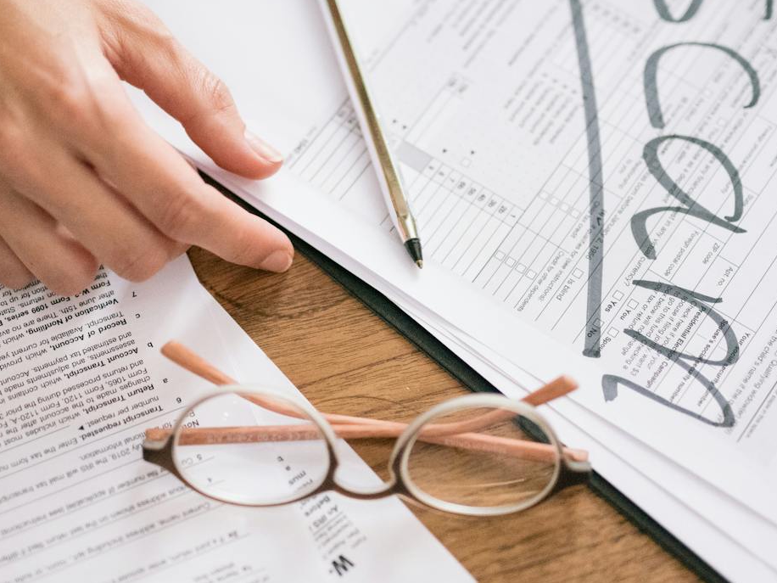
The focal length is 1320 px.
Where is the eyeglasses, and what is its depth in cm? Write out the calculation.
Location: (310, 446)
Edge pixels: (147, 436), (587, 462)
Size in pixels = √((587 − 147)² + (462 − 436)²) = 441 px
True size ≈ 12.9 cm
Depth = focal length × true size ÷ size in pixels = 1320 × 12.9 ÷ 441 = 38.6 cm
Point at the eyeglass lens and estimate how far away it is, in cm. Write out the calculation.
Location: (249, 459)
Edge pixels: (176, 438), (328, 462)
Size in pixels = √((328 − 176)² + (462 − 438)²) = 154 px
True size ≈ 4.5 cm
Depth = focal length × true size ÷ size in pixels = 1320 × 4.5 ÷ 154 = 38.6 cm
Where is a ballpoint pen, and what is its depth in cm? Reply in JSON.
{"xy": [348, 53], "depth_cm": 43.2}
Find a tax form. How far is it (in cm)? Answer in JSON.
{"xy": [626, 88], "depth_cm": 43.2}
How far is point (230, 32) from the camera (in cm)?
44.5
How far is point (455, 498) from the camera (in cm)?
38.3
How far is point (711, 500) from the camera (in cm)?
37.7
